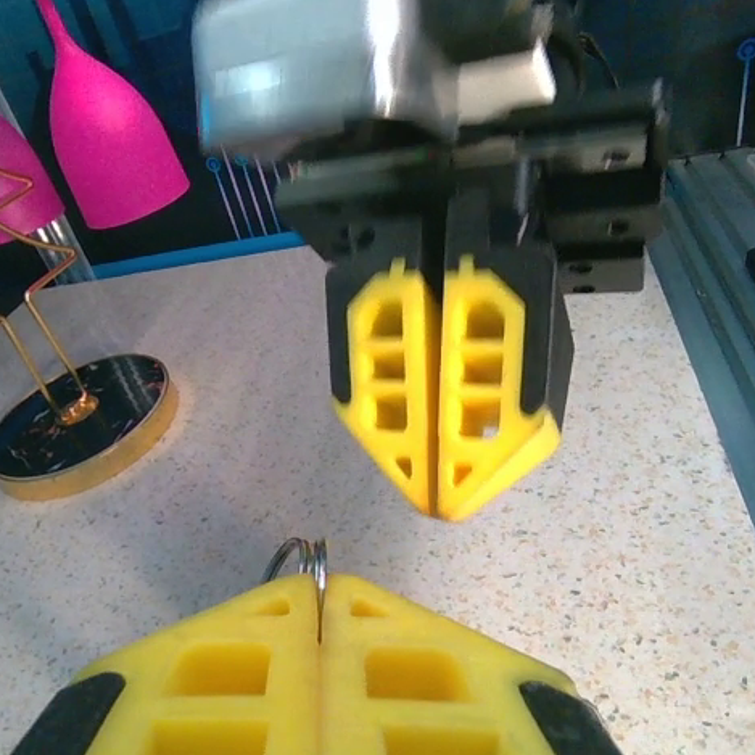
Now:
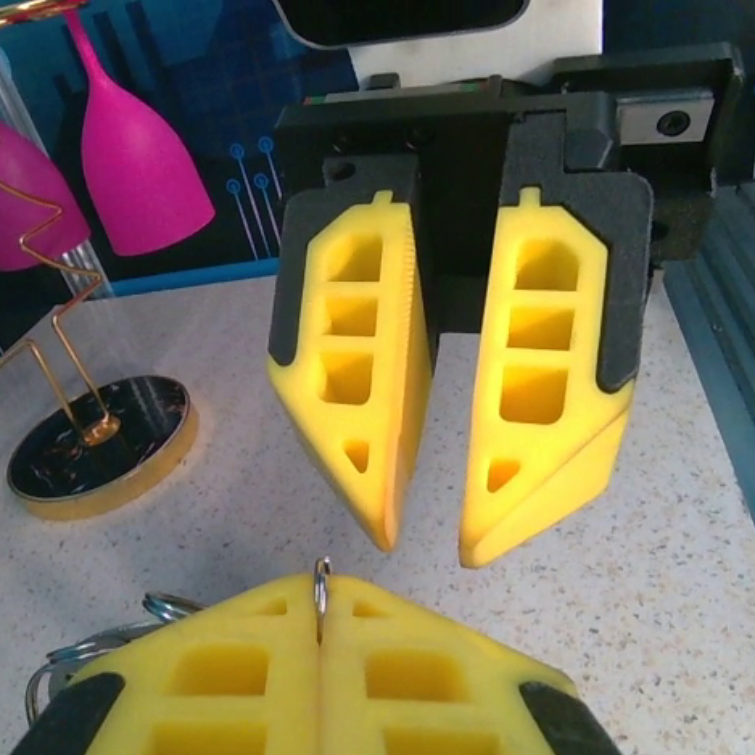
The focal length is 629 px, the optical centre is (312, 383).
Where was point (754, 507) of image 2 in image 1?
[737, 466]
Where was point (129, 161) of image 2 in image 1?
[99, 130]
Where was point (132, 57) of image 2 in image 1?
[107, 32]
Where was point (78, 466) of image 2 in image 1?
[55, 445]
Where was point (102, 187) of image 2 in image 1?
[72, 158]
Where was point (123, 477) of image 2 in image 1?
[100, 454]
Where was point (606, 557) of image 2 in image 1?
[588, 520]
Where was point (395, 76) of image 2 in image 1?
moved
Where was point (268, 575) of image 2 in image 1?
[246, 547]
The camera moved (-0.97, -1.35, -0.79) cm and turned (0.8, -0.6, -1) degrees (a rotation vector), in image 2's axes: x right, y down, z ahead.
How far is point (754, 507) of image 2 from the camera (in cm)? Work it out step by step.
In image 1: (737, 466)
Lens distortion: small
Corrected for the turn = (737, 466) rotated by (-0.8, 0.6, 1) degrees = (746, 483)
Shift in y = 483 - 507 = -24 px
Pixels from centre = 483 - 383 = 100 px
Depth = (focal length * move down - pixels from centre * move ahead) / shift = (629 * (-1.35) - 100 * (-0.79)) / (-24) = (-849.15 - (-79)) / (-24) = -770.15 / (-24) = 32.1 cm
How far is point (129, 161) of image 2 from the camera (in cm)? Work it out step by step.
In image 1: (99, 130)
Lens distortion: small
Corrected for the turn = (99, 130) rotated by (-0.8, 0.6, 1) degrees = (112, 137)
Shift in y = 137 - 161 = -24 px
Pixels from centre = 137 - 383 = -246 px
Depth = (focal length * move down - pixels from centre * move ahead) / shift = (629 * (-1.35) - (-246) * (-0.79)) / (-24) = (-849.15 - 194.34) / (-24) = -1043.49 / (-24) = 43.5 cm
